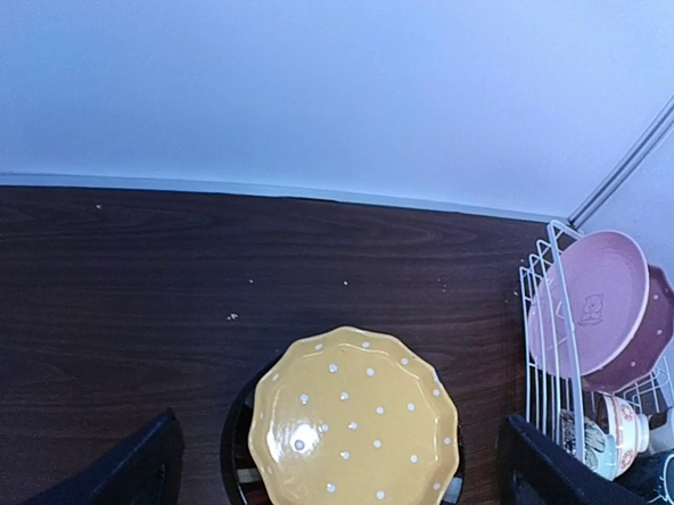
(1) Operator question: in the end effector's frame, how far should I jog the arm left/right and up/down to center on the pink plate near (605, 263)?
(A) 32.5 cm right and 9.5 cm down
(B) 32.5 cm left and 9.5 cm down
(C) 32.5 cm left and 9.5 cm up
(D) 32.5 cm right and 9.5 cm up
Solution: A
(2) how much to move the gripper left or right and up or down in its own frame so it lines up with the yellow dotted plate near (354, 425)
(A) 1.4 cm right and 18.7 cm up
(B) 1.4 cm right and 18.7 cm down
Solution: B
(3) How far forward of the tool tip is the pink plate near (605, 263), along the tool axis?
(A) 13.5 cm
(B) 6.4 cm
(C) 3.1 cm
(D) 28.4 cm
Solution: D
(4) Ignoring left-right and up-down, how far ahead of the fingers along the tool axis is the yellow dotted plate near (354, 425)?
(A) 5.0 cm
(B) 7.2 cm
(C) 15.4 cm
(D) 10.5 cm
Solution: C
